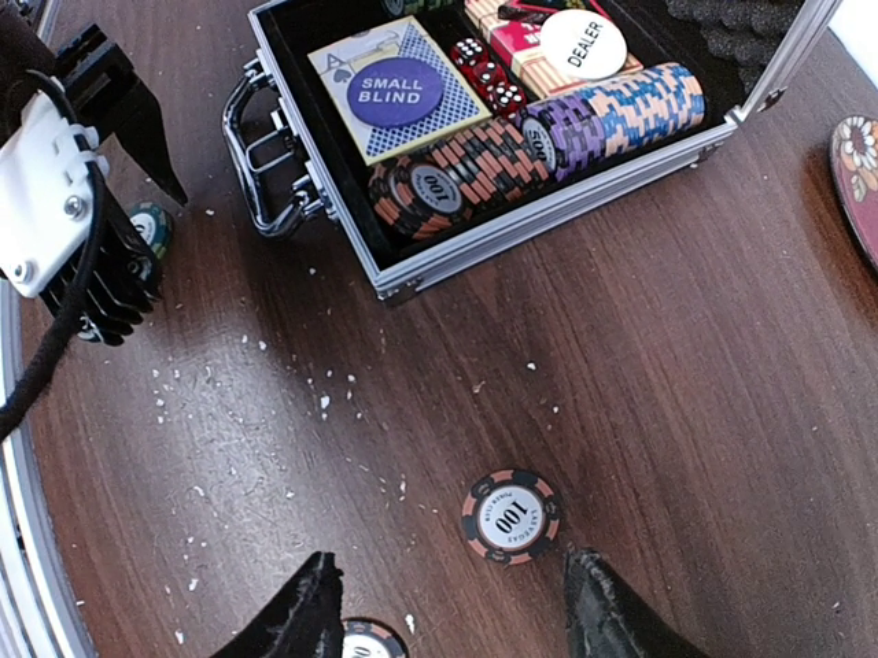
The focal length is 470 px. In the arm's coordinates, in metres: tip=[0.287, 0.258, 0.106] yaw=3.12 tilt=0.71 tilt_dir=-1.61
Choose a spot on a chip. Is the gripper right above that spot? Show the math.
Chip: pixel (511, 507)
Where the gripper would land: (449, 524)
Error right in the image ≈ 0.026 m
Error up in the image ≈ 0.007 m
Image right, in the arm's axes = (cos(yaw), sin(yaw)) = (cos(3.12), sin(3.12)) = (-1.000, 0.022)
Image up, in the arm's axes = (-sin(yaw), cos(yaw)) = (-0.022, -1.000)
Move = error right × image right + error up × image up = 0.026 × (-1.000, 0.022) + 0.007 × (-0.022, -1.000) = (-0.026, -0.006) m
Goal = tip + move = (0.287, 0.258) + (-0.026, -0.006) = (0.261, 0.252) m
Distance to move = √((-0.026)² + (-0.006)²) = 0.027 m
Lined up (within 0.02 m)? 0.027 ≥ 0.02, so no
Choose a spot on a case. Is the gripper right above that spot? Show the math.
Case: pixel (745, 58)
Where the gripper would land: (449, 524)
Error right in the image ≈ 0.154 m
Error up in the image ≈ 0.204 m
Image right, in the arm's axes = (cos(yaw), sin(yaw)) = (cos(3.12), sin(3.12)) = (-1.000, 0.022)
Image up, in the arm's axes = (-sin(yaw), cos(yaw)) = (-0.022, -1.000)
Move = error right × image right + error up × image up = 0.154 × (-1.000, 0.022) + 0.204 × (-0.022, -1.000) = (-0.158, -0.201) m
Goal = tip + move = (0.287, 0.258) + (-0.158, -0.201) = (0.129, 0.057) m
Distance to move = √((-0.158)² + (-0.201)²) = 0.256 m
Lined up (within 0.02 m)? 0.256 ≥ 0.02, so no
